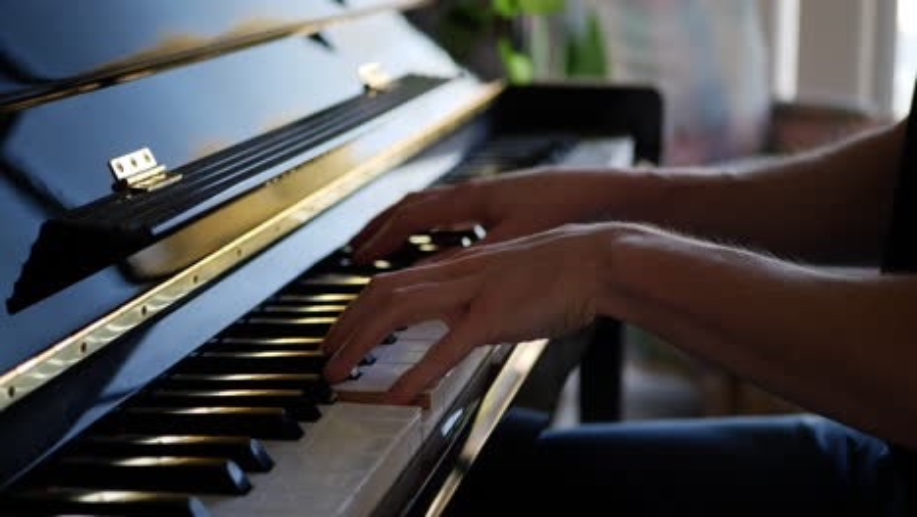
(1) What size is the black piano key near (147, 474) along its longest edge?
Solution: 8.5 centimeters
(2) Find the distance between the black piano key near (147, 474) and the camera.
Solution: 75.5 centimeters
